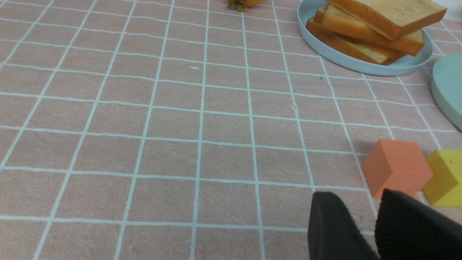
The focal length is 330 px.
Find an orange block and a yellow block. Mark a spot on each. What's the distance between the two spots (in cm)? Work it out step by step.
Orange block: at (395, 168), depth: about 23.5 cm
Yellow block: at (445, 176), depth: about 24.8 cm
Offset across the image: about 4.6 cm
Depth offset = 24.8 - 23.5 = 1.3 cm
Straight-line distance = sqrt(offset across the image^2 + depth offset^2) = sqrt(4.6^2 + 1.3^2) = 4.8 cm
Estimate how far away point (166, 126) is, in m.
0.272
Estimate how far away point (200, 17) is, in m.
0.417
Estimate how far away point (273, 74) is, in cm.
35.4
